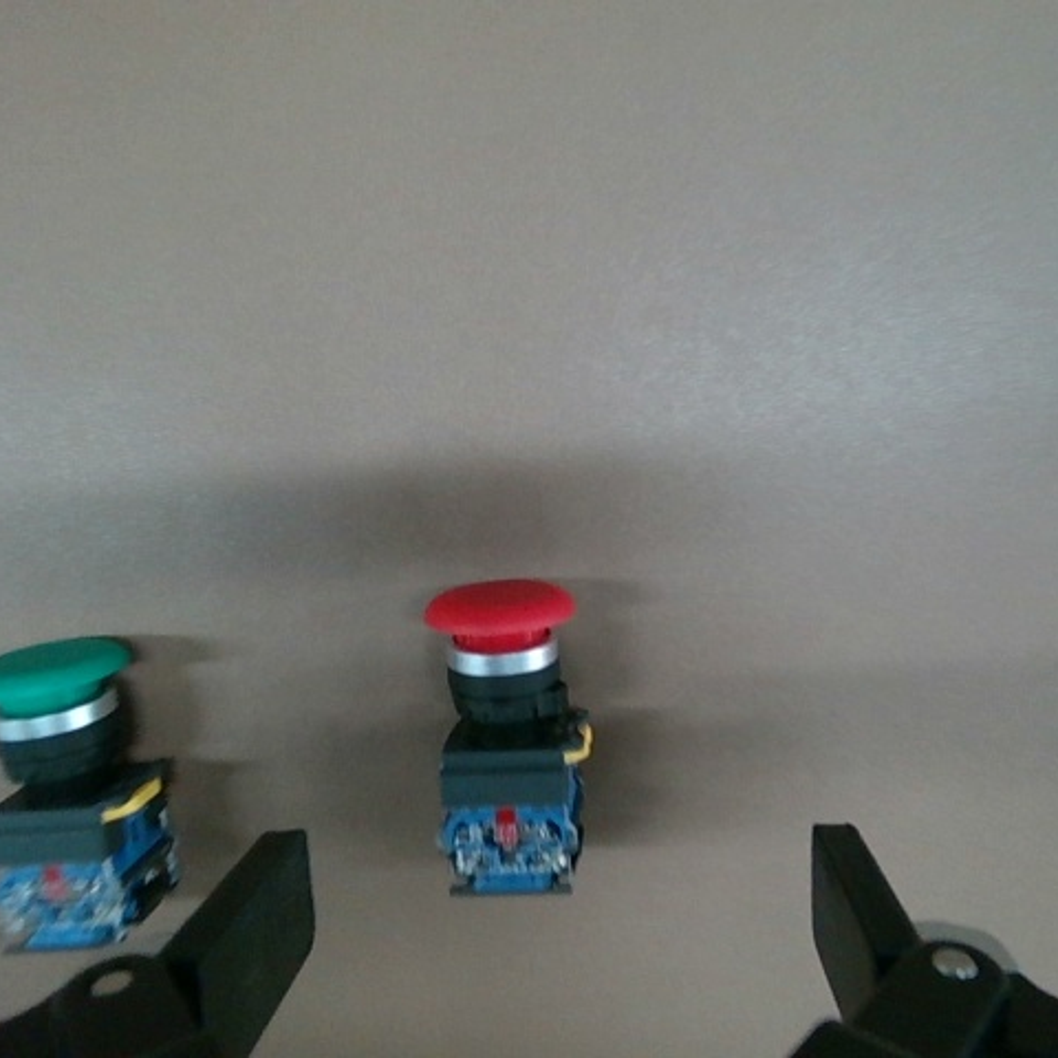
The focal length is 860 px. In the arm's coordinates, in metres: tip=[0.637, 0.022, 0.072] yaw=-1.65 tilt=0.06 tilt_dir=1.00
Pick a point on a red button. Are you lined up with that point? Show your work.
Red button: at (492, 616)
Where the gripper would land: (586, 739)
Gap right in the image: about -0.023 m
Gap up in the image: about 0.033 m
Image right, in the arm's axes = (cos(yaw), sin(yaw)) = (cos(-1.65), sin(-1.65)) = (-0.079, -0.997)
Image up, in the arm's axes = (-sin(yaw), cos(yaw)) = (0.997, -0.079)
Move = gap right * image right + gap up * image up = -0.023 * (-0.079, -0.997) + 0.033 * (0.997, -0.079) = (0.035, 0.020) m
Target = tip + move = (0.637, 0.022) + (0.035, 0.020) = (0.672, 0.042) m
Distance to move = sqrt(0.035^2 + 0.020^2) = 0.040 m
Lined up (within 0.02 m)? 0.040 >= 0.02, so no
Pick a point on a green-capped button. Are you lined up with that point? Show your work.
Green-capped button: at (47, 677)
Where the gripper would land: (586, 739)
Gap right in the image: about -0.141 m
Gap up in the image: about 0.017 m
Image right, in the arm's axes = (cos(yaw), sin(yaw)) = (cos(-1.65), sin(-1.65)) = (-0.079, -0.997)
Image up, in the arm's axes = (-sin(yaw), cos(yaw)) = (0.997, -0.079)
Move = gap right * image right + gap up * image up = -0.141 * (-0.079, -0.997) + 0.017 * (0.997, -0.079) = (0.028, 0.139) m
Target = tip + move = (0.637, 0.022) + (0.028, 0.139) = (0.665, 0.161) m
Distance to move = sqrt(0.028^2 + 0.139^2) = 0.142 m
Lined up (within 0.02 m)? 0.142 >= 0.02, so no
